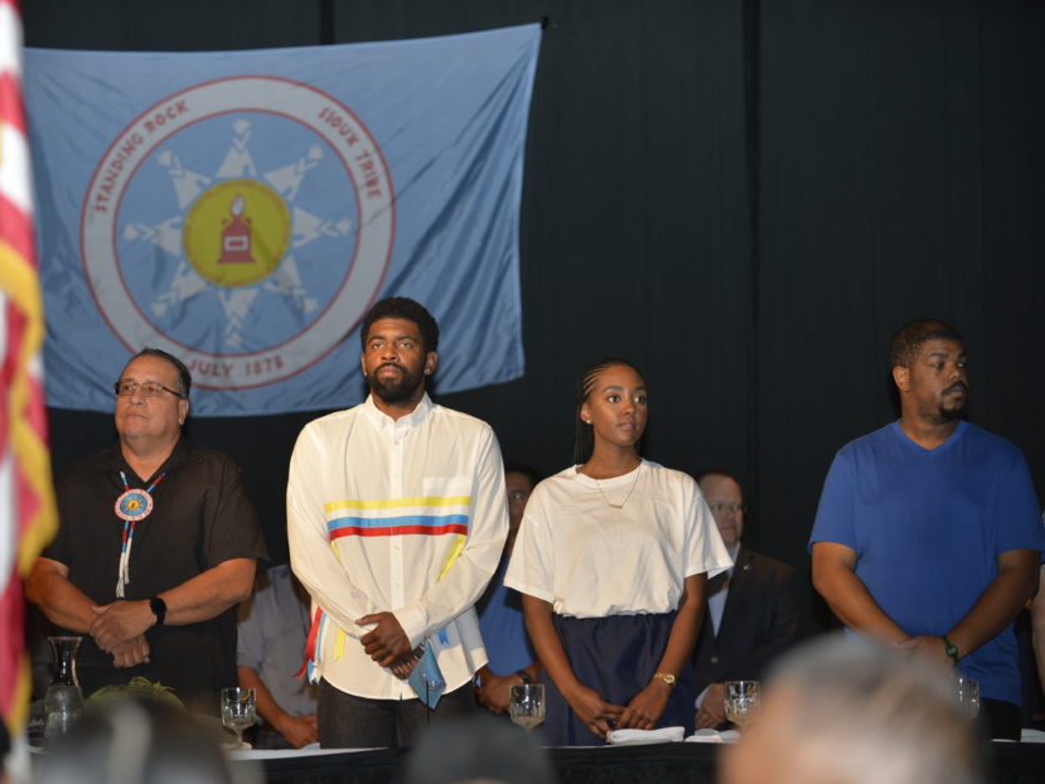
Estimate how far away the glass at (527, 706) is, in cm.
965.0
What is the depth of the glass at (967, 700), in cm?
965.0
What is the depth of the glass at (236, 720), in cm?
965.0
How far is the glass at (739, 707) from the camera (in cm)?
965.0
